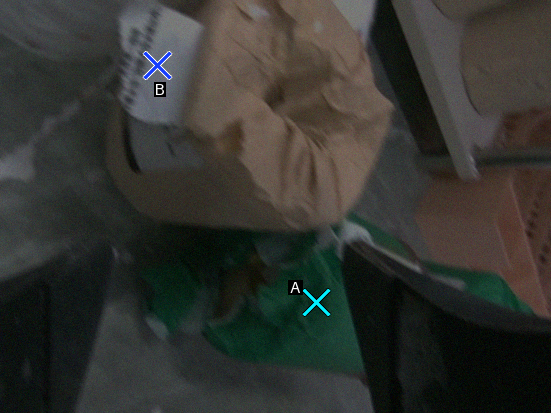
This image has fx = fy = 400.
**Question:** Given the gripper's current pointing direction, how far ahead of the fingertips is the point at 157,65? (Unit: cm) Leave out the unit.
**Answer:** 3.9

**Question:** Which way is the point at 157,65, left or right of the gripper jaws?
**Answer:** left

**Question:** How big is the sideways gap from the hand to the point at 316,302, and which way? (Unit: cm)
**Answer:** 4.0 to the right

